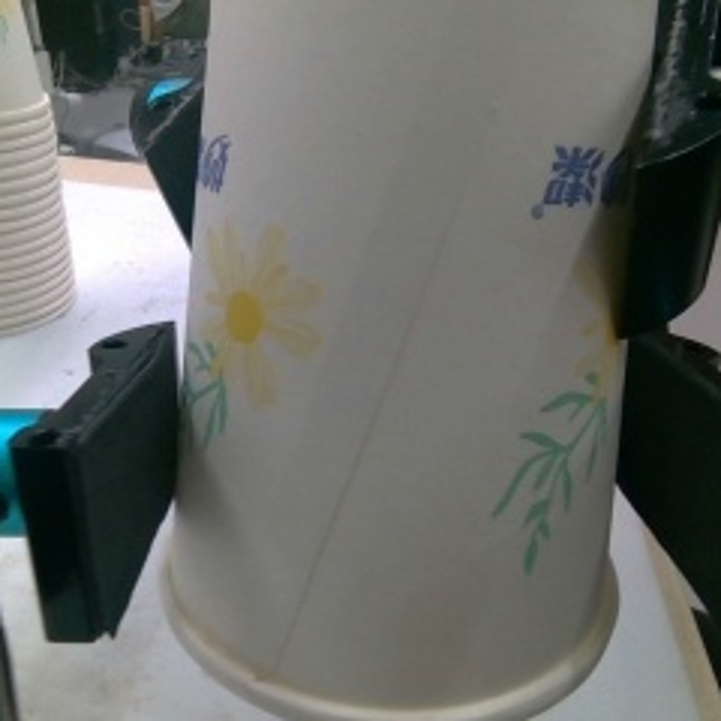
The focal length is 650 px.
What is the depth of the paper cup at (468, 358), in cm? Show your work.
True size: about 5.1 cm
Edges: (188, 340), (619, 368)
Size in the image = sqrt((619 - 188)^2 + (368 - 340)^2) = 432 px
Distance from the camera = focal length * true size / size in the image = 650 * 5.1 / 432 = 7.7 cm
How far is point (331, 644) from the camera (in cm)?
7.5
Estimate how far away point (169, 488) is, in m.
0.091
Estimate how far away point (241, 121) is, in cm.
6.9
